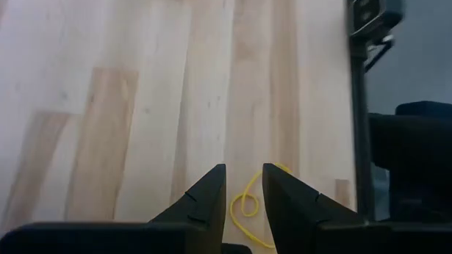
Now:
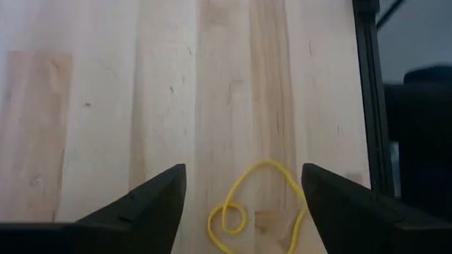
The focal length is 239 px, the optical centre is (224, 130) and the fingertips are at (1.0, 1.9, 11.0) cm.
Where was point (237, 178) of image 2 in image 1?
[254, 175]
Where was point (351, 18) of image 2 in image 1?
[346, 61]
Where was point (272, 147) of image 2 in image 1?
[281, 155]
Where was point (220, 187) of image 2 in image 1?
[241, 180]
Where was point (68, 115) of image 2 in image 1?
[132, 117]
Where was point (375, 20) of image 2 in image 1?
[363, 63]
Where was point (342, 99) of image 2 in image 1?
[336, 123]
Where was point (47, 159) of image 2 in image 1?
[115, 149]
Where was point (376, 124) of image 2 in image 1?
[362, 146]
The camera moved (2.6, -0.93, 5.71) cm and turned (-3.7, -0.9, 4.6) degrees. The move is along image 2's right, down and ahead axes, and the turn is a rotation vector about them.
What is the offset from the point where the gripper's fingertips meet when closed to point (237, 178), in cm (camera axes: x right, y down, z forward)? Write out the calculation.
Same point in image 1: (254, 175)
Lens distortion: small
With the camera's turn undone = (254, 175) rotated by (3.7, 0.9, -4.6) degrees = (260, 157)
Disparity in x = 260 - 237 = 23 px
Pixels from centre = 260 - 224 = 36 px
Depth = (focal length * move right - pixels from centre * move ahead) / disparity = (239 * 2.6 - 36 * 5.71) / 23 = (621.4 - 205.56) / 23 = 415.84 / 23 = 18.1 cm
Right of the camera = (x - centre x) * depth / focal length = (237 - 224) * 18.1 / 239 = 1.0 cm
Down from the camera = (y - centre y) * depth / focal length = (178 - 130) * 18.1 / 239 = 3.6 cm
Offset = (right, down, depth) - fingertips = (1.0, 3.6, 18.1) - (1.0, 1.9, 11.0) = (0.0, 1.7, 7.1) cm
Between the fingers? no
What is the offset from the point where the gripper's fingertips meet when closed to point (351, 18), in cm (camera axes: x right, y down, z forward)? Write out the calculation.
Same point in image 1: (346, 61)
Lens distortion: small
With the camera's turn undone = (346, 61) rotated by (3.7, 0.9, -4.6) degrees = (347, 33)
Disparity in y = 33 - 18 = 15 px
Pixels from centre = 33 - 130 = -97 px
Depth = (focal length * move down - pixels from centre * move ahead) / disparity = (239 * (-0.93) - (-97) * 5.71) / 15 = (-222.27 - (-553.87)) / 15 = 331.6 / 15 = 22.1 cm
Right of the camera ≈ 12.0 cm
Down from the camera ≈ -10.5 cm
Offset = (right, down, depth) - fingertips = (12.0, -10.5, 22.1) - (1.0, 1.9, 11.0) = (11.0, -12.4, 11.1) cm
Between the fingers? no
